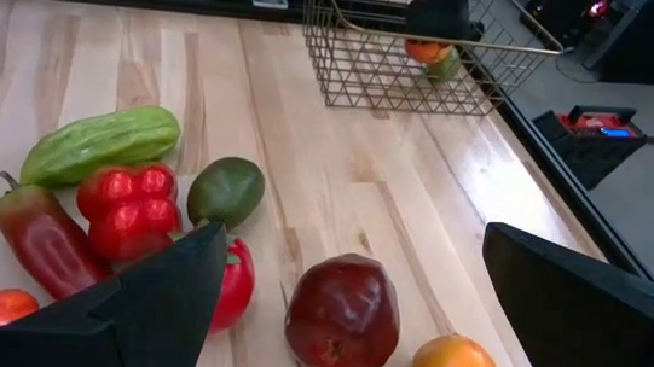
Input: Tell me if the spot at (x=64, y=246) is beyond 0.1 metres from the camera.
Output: yes
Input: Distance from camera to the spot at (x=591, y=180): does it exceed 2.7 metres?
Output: no
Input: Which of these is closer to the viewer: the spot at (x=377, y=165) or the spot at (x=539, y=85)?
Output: the spot at (x=377, y=165)
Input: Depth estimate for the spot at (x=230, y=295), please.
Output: about 0.241 metres
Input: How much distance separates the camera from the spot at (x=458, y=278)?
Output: about 0.360 metres
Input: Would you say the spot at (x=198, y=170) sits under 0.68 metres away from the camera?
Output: yes
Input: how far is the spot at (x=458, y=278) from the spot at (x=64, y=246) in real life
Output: about 0.313 metres
